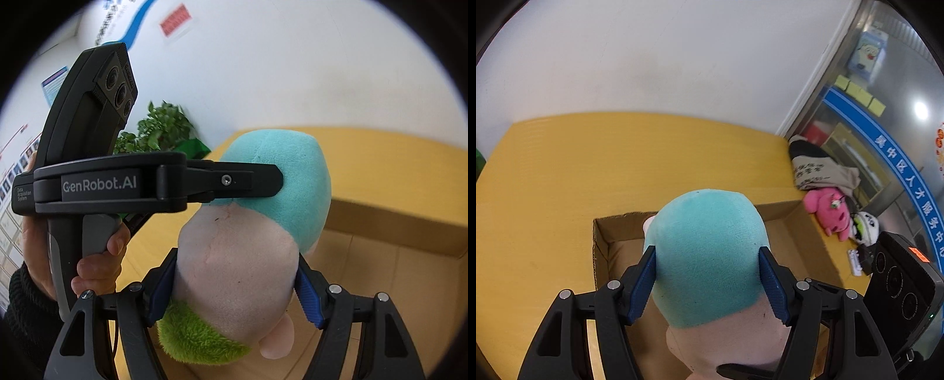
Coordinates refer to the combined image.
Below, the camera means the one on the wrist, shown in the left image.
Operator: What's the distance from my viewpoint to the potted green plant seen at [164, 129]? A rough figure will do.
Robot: 98 cm.
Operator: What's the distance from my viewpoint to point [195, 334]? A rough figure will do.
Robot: 8 cm.
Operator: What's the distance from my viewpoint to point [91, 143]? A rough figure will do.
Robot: 8 cm.
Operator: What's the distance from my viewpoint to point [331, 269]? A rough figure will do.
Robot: 22 cm.
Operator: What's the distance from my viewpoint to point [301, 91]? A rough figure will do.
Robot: 60 cm.
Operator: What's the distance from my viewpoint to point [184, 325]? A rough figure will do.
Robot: 8 cm.
